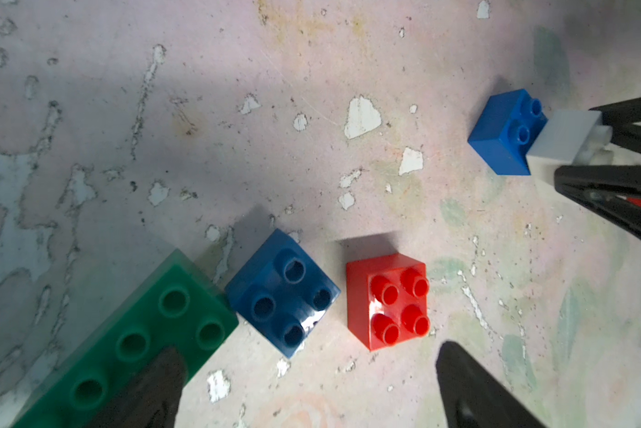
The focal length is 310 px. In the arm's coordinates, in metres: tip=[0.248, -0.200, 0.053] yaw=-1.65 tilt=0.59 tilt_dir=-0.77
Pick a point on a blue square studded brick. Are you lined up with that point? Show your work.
Blue square studded brick: at (280, 291)
Spot straight below the gripper: (289, 319)
Gap right in the picture ≈ -0.003 m
Gap up in the picture ≈ 0.009 m
Picture right, in the arm's axes = (cos(yaw), sin(yaw)) = (cos(-1.65), sin(-1.65)) = (-0.079, -0.997)
Picture up, in the arm's axes = (-sin(yaw), cos(yaw)) = (0.997, -0.079)
Move = gap right × picture right + gap up × picture up = -0.003 × (-0.079, -0.997) + 0.009 × (0.997, -0.079) = (0.009, 0.002) m
Target = tip + move = (0.248, -0.200) + (0.009, 0.002) = (0.257, -0.198) m
Distance to move = √(0.009² + 0.002²) = 0.009 m
Lined up (within 0.02 m)? 0.009 < 0.02, so yes
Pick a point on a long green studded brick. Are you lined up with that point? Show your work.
Long green studded brick: at (177, 312)
Spot straight below the gripper: (289, 319)
Gap right in the picture ≈ -0.037 m
Gap up in the picture ≈ 0.009 m
Picture right, in the arm's axes = (cos(yaw), sin(yaw)) = (cos(-1.65), sin(-1.65)) = (-0.079, -0.997)
Picture up, in the arm's axes = (-sin(yaw), cos(yaw)) = (0.997, -0.079)
Move = gap right × picture right + gap up × picture up = -0.037 × (-0.079, -0.997) + 0.009 × (0.997, -0.079) = (0.012, 0.036) m
Target = tip + move = (0.248, -0.200) + (0.012, 0.036) = (0.260, -0.164) m
Distance to move = √(0.012² + 0.036²) = 0.038 m
Lined up (within 0.02 m)? 0.038 ≥ 0.02, so no
